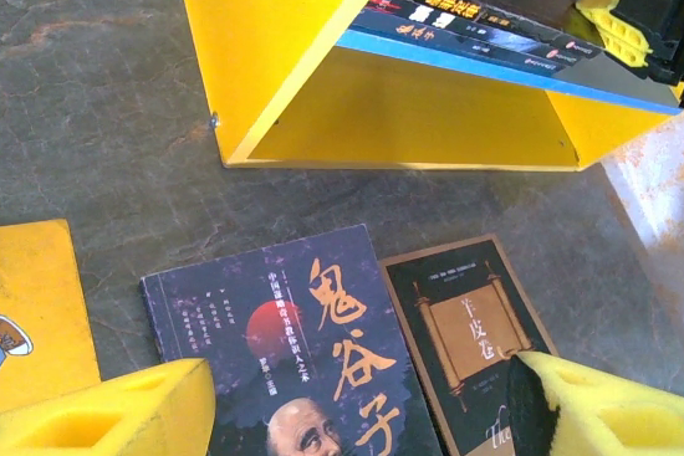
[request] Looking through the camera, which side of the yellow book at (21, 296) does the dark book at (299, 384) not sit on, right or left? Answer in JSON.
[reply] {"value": "left"}
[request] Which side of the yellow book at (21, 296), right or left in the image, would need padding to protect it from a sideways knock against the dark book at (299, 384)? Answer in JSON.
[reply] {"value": "right"}
